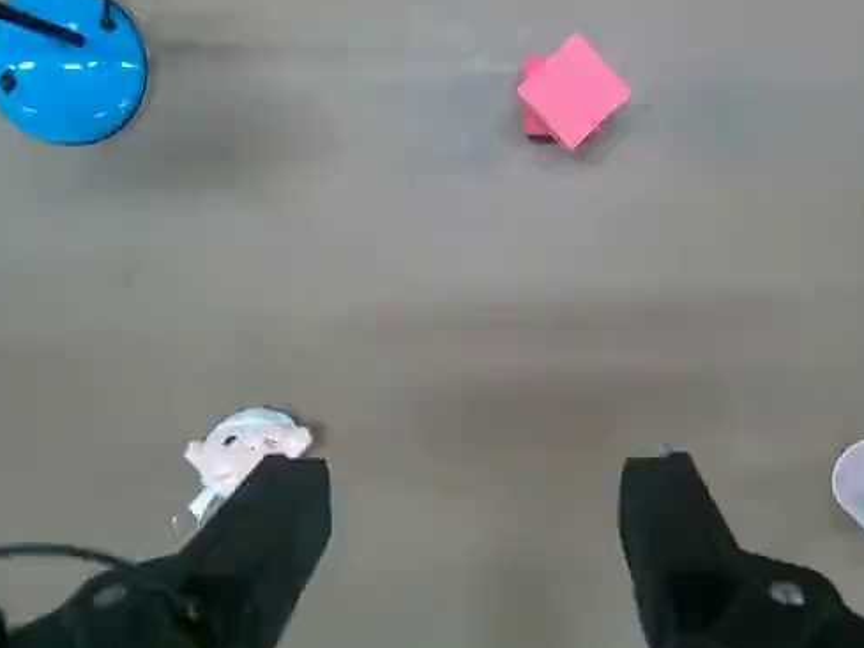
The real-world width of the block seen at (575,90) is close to 6.0cm.
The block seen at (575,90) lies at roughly 48.7cm from the camera.
